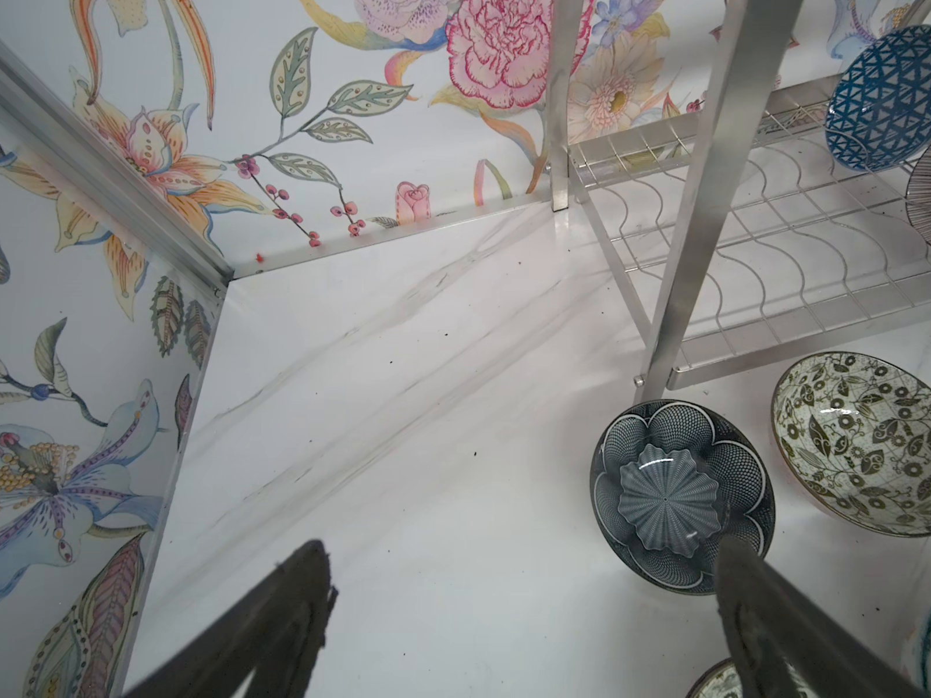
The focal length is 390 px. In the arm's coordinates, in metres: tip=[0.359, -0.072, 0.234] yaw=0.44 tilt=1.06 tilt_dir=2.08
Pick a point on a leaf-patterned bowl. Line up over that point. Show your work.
Leaf-patterned bowl: pixel (872, 437)
Where the gripper would land: (558, 602)
Error right in the picture ~ 0.244 m
Error up in the picture ~ 0.096 m
Picture right, in the arm's axes = (cos(yaw), sin(yaw)) = (cos(0.44), sin(0.44)) = (0.905, 0.426)
Picture up, in the arm's axes = (-sin(yaw), cos(yaw)) = (-0.426, 0.905)
Move = error right * picture right + error up * picture up = 0.244 * (0.905, 0.426) + 0.096 * (-0.426, 0.905) = (0.180, 0.191) m
Goal = tip + move = (0.359, -0.072) + (0.180, 0.191) = (0.539, 0.119) m
Length of the move = sqrt(0.180**2 + 0.191**2) = 0.262 m
Already lined up (within 0.02 m)? 0.262 >= 0.02, so no
